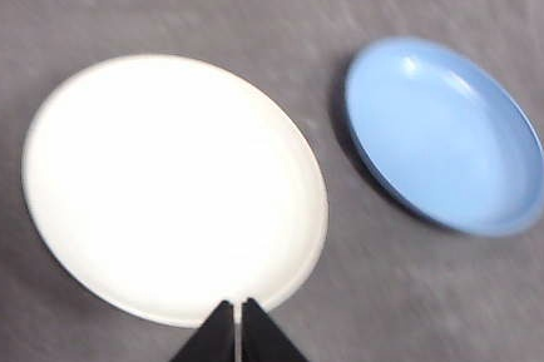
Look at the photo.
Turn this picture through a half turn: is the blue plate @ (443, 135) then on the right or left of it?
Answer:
left
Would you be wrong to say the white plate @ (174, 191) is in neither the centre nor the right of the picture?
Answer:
no
